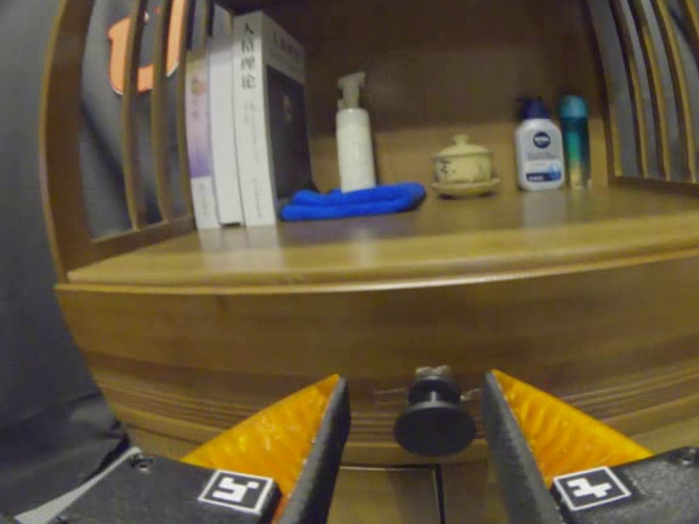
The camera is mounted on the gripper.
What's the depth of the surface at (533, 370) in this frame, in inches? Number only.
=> 7.0
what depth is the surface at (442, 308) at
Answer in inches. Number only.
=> 7.0
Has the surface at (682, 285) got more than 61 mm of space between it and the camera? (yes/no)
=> Yes
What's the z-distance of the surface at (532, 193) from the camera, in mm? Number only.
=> 432
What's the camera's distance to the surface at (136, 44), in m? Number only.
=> 0.283
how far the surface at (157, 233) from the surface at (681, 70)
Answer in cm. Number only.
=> 54.9
